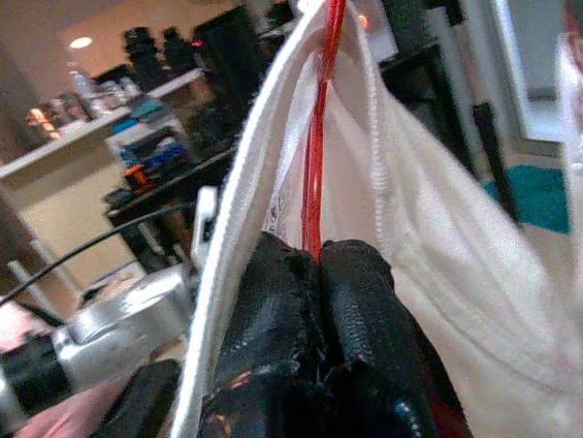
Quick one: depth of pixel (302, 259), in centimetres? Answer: 7.4 centimetres
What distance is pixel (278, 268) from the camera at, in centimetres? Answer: 7.1 centimetres
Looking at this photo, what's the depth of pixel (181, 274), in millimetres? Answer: 343 millimetres
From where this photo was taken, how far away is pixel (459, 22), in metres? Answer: 0.590 metres
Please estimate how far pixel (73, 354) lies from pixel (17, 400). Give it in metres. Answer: 0.047 metres
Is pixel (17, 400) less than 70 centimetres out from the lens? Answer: Yes
